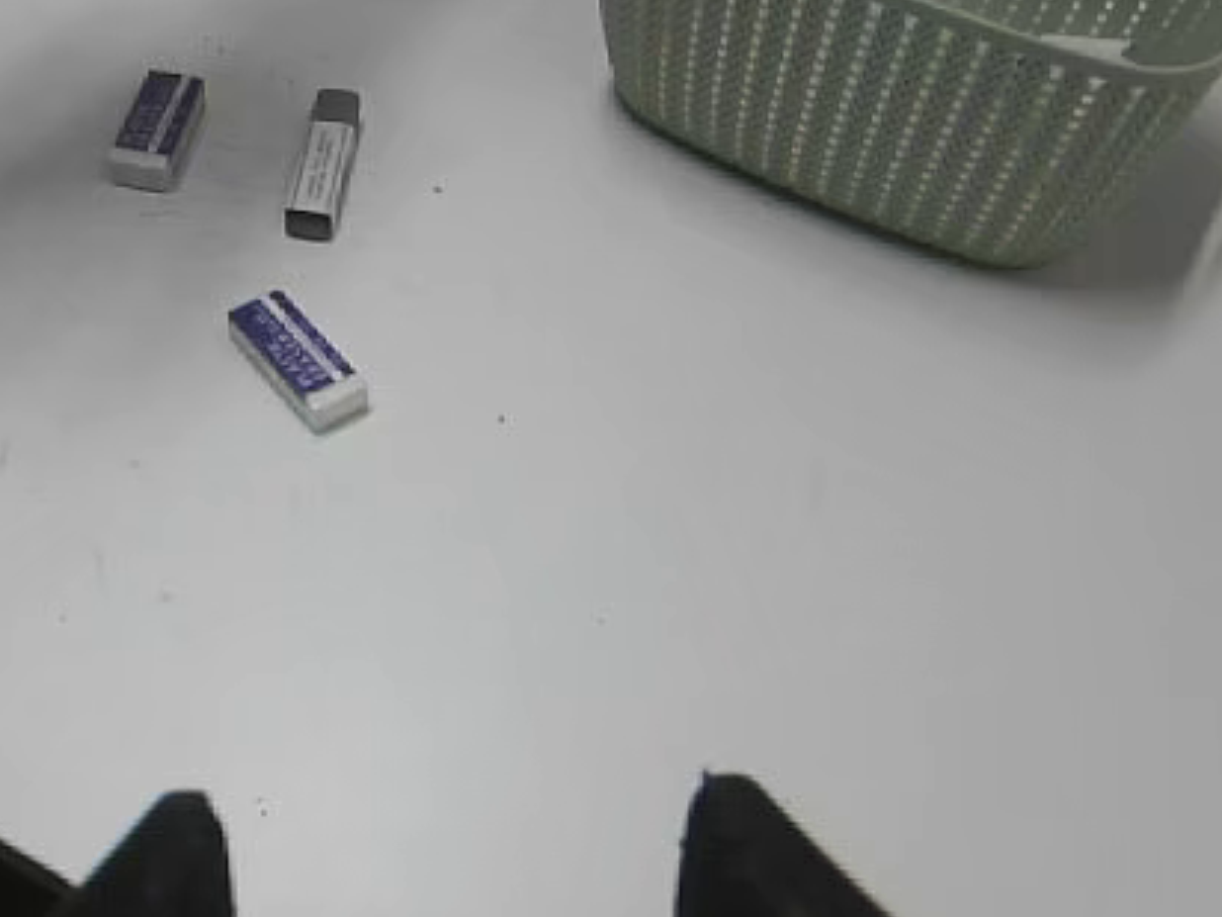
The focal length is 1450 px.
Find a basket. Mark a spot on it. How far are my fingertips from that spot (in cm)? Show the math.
Where the fingertips would meet: at (462, 901), depth ≈ 12.1 cm
Basket: at (947, 117), depth ≈ 43.9 cm
Forward = object depth − fingertip depth = 43.9 − 12.1 = 31.8 cm
Right of the fingertips ≈ 14.2 cm
Down from the fingertips ≈ -16.9 cm
Distance = √(forward² + right² + down²) = √(31.8² + 14.2² + (-16.9)²) = 38.7 cm
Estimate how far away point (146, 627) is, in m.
0.385
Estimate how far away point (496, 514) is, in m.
0.413
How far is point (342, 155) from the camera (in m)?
0.485
